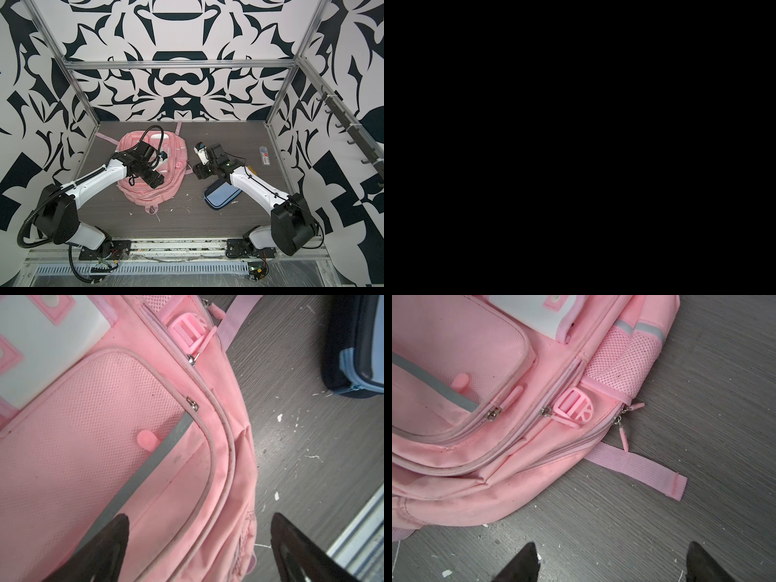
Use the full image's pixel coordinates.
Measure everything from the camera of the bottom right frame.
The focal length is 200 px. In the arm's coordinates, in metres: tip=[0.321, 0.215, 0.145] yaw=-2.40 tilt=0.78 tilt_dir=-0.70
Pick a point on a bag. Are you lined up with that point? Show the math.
Bag: pixel (431, 349)
Going straight down, the gripper lands at: (626, 523)
Gap right in the picture: about -0.189 m
Gap up in the picture: about 0.162 m
Picture right, in the arm's axes = (cos(yaw), sin(yaw)) = (cos(-2.40), sin(-2.40)) = (-0.737, -0.675)
Picture up, in the arm's axes = (-sin(yaw), cos(yaw)) = (0.675, -0.737)
Move = gap right * picture right + gap up * picture up = -0.189 * (-0.737, -0.675) + 0.162 * (0.675, -0.737) = (0.249, 0.008) m
New position = tip + move = (0.321, 0.215) + (0.249, 0.008) = (0.570, 0.223) m
Length of the move = sqrt(0.249^2 + 0.008^2) = 0.249 m
Lined up (within 0.02 m)? 0.249 >= 0.02, so no
